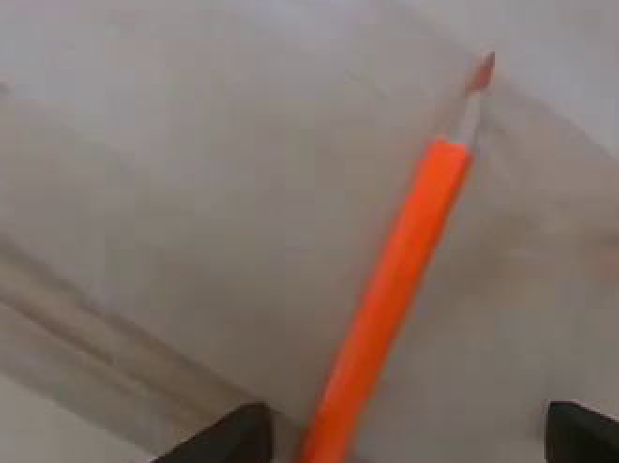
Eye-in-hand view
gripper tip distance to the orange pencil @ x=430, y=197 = 4.0 centimetres.
